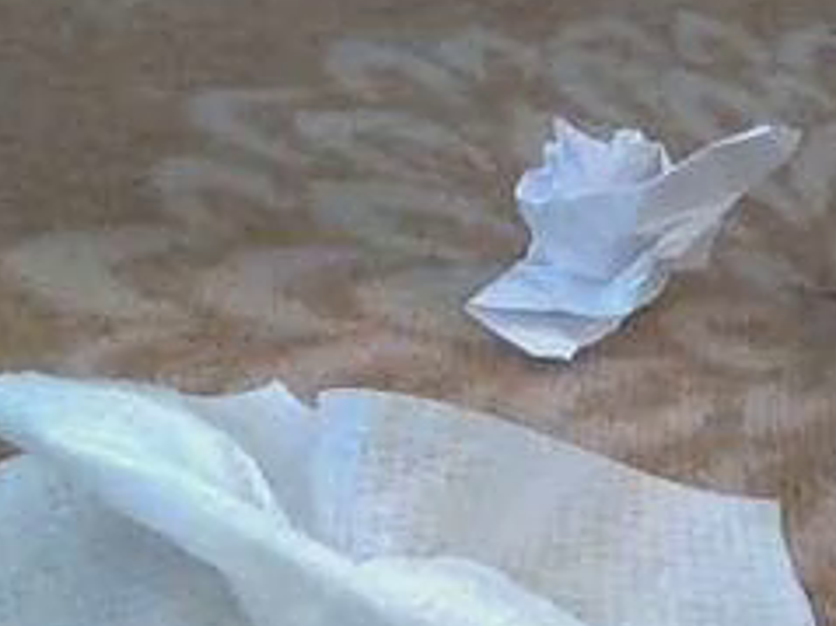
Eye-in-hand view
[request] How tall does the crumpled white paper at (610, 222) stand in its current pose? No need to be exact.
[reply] 0.04 metres
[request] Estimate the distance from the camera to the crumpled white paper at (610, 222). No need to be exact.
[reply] 0.34 metres
